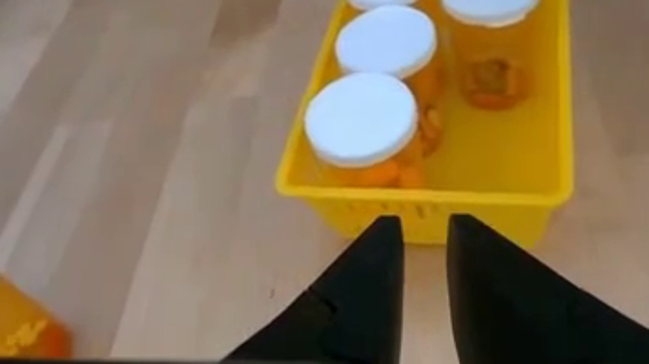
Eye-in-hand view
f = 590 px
The spot at pixel (595, 284) sits 9.3 inches from the camera.
The spot at pixel (323, 168) and the spot at pixel (183, 333) are 3.9 inches apart.
From the lens, the spot at pixel (323, 168) is about 9.5 inches away.
The camera depth at the spot at pixel (92, 151) is 14.0 inches.
The distance from the camera to the spot at pixel (600, 91) is 11.5 inches.
The spot at pixel (516, 326) and the spot at pixel (250, 8) are 14.8 inches apart.
The segment joining the spot at pixel (92, 151) and the spot at pixel (595, 284) has a length of 11.0 inches.
The range from the camera to the spot at pixel (250, 8) is 16.1 inches.
